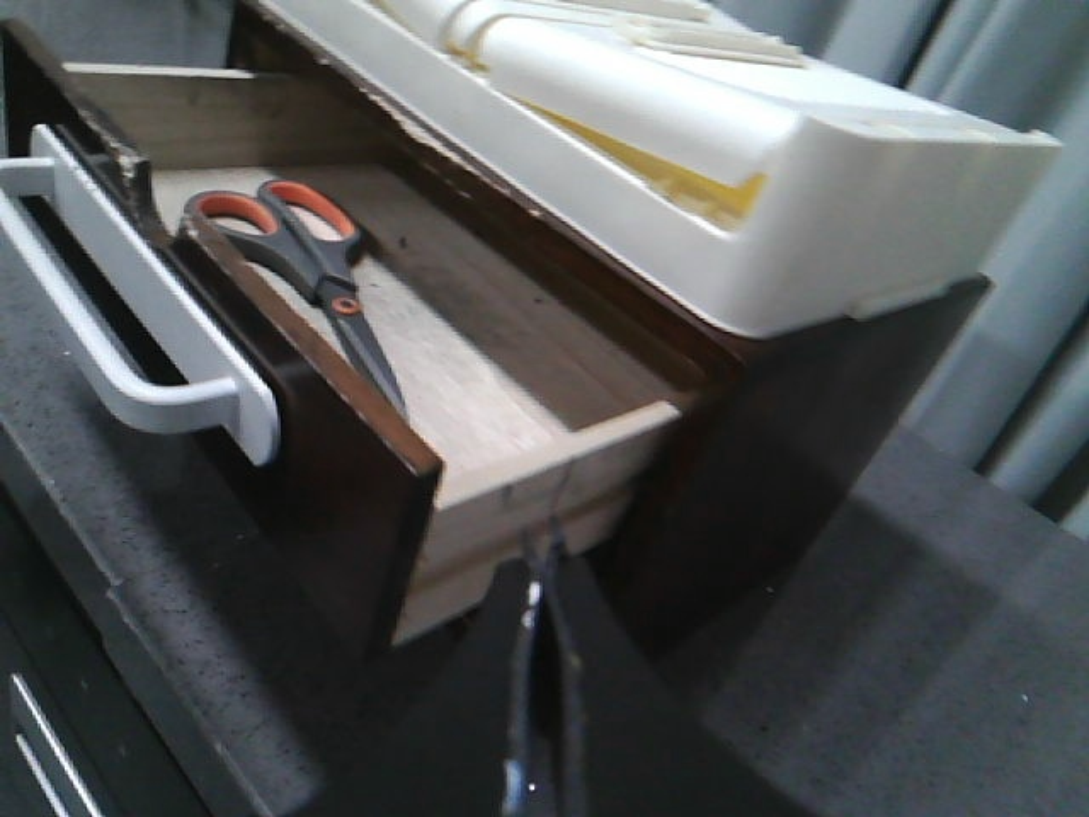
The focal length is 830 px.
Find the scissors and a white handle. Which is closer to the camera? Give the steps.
Scissors: pixel (315, 264), depth ≈ 37.8 cm
White handle: pixel (225, 392), depth ≈ 24.6 cm
Compare the depths: 24.6 < 37.8
Closer to the camera: white handle
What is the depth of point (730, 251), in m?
0.267
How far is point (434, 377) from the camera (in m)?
0.355
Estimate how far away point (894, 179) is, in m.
0.278
